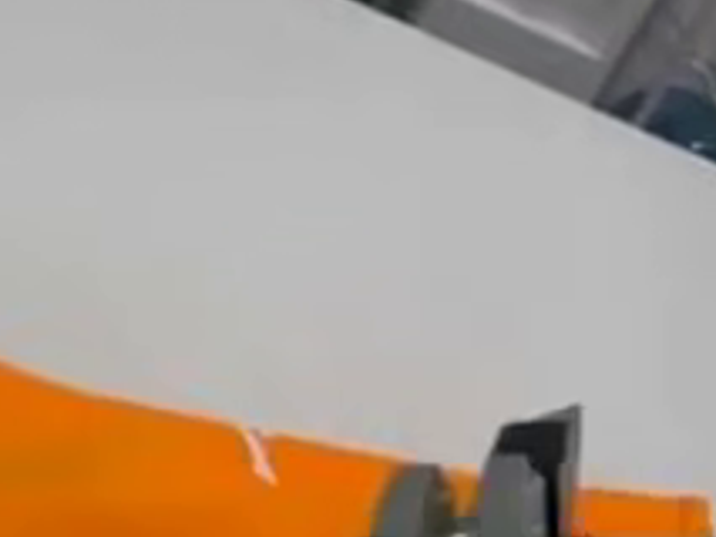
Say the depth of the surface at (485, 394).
40.9 cm
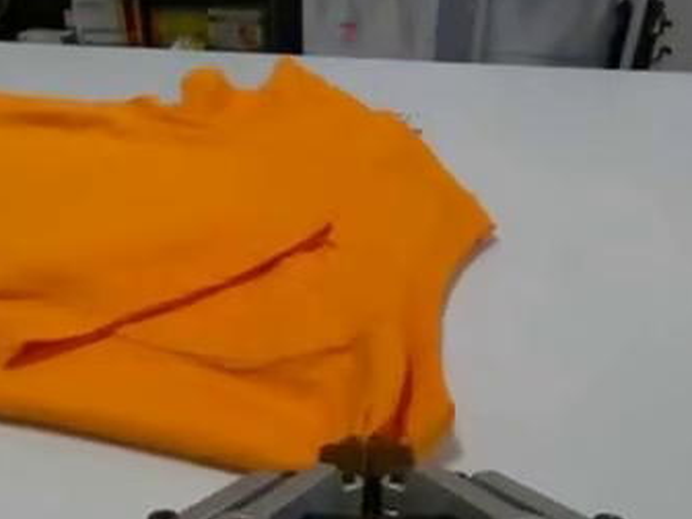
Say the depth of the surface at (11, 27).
192.8 cm
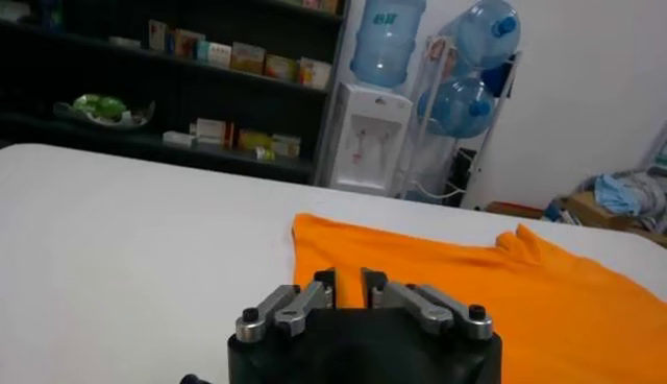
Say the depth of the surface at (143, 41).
160.1 cm
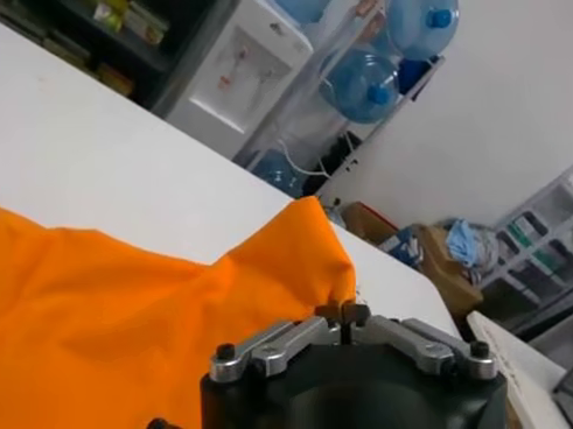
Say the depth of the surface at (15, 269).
26.9 cm
